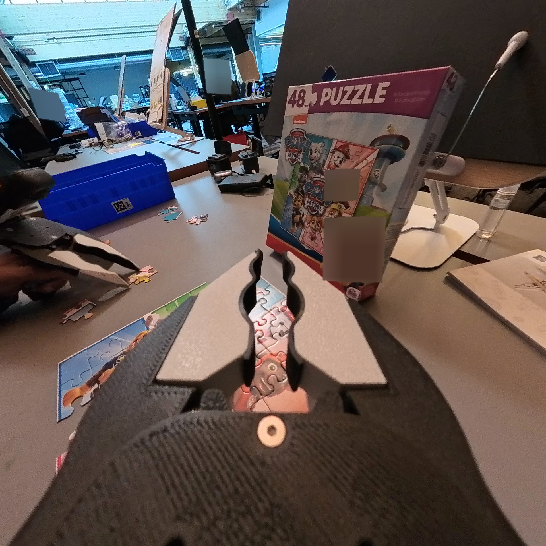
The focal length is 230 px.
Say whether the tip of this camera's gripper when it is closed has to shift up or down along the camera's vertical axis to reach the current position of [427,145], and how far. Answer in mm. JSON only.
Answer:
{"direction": "up", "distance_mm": 95}

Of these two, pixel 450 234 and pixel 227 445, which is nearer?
pixel 227 445

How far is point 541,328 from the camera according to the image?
21.8 cm

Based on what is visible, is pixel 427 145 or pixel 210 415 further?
pixel 427 145

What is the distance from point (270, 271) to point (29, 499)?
1.014 feet

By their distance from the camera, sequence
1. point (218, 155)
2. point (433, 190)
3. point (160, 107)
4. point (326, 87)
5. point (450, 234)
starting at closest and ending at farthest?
point (326, 87) < point (433, 190) < point (450, 234) < point (218, 155) < point (160, 107)

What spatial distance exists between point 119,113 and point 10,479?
253.6cm

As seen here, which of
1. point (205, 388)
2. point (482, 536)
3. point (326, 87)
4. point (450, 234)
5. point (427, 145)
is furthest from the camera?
point (450, 234)

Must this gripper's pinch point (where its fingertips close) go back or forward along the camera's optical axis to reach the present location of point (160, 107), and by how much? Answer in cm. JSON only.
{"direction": "forward", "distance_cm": 92.6}

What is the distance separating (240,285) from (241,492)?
0.225ft

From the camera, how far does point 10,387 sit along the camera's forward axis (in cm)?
25.7

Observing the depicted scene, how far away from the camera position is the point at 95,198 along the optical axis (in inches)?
21.40

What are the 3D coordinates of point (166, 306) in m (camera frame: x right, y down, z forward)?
(-0.150, 0.047, 0.323)

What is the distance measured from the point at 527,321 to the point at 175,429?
322 mm

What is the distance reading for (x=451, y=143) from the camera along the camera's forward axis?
0.214 metres

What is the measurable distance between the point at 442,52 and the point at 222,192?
1.700ft

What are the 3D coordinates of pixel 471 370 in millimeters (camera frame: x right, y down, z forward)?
(176, 87, 204)

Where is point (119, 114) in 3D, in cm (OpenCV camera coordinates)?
(-129.4, -133.8, 193.6)

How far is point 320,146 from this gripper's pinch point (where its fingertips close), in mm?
179

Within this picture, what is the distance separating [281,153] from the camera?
1.030ft

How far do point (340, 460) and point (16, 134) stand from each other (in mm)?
4983

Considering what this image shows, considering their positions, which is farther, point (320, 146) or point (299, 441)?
point (320, 146)

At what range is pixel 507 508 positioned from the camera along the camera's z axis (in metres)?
0.141

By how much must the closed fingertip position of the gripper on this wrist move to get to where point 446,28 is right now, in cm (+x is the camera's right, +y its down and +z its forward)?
(15.8, -20.8, 5.5)

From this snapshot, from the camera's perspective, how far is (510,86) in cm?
18.2

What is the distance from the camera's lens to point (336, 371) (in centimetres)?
6.6

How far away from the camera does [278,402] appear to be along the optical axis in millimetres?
206
